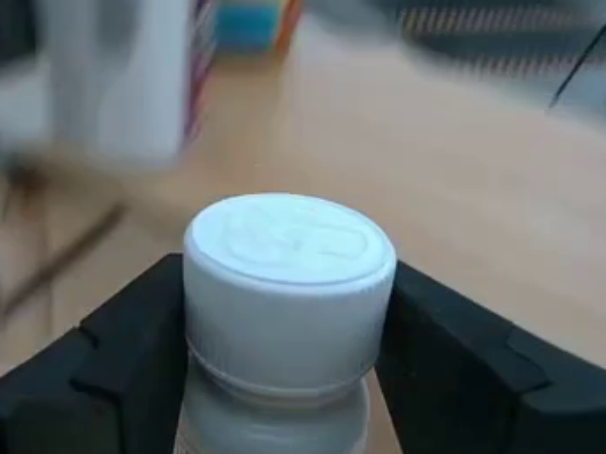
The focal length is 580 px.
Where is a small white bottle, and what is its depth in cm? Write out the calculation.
Position in the image: (290, 260)
Edge pixels: (187, 339), (377, 351)
Size in pixels = √((377 - 187)² + (351 - 339)²) = 190 px
Actual size ≈ 3.0 cm
Distance = focal length · actual size / size in pixels = 580 · 3.0 / 190 = 9.2 cm
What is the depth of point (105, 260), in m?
0.39
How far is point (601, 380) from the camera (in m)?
0.06
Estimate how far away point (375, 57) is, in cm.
32.5
